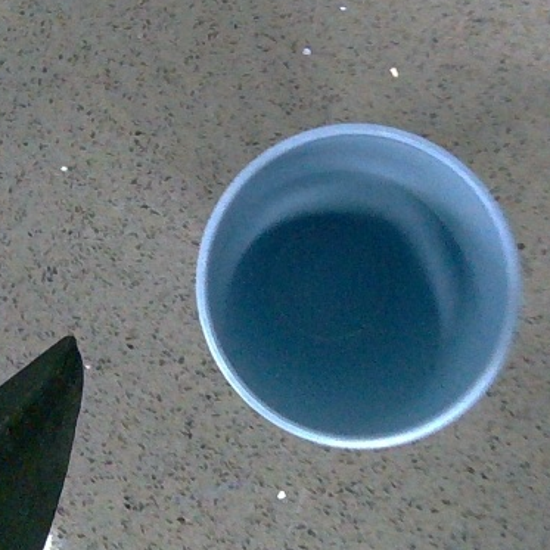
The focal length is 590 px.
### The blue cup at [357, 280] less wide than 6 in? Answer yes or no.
Yes

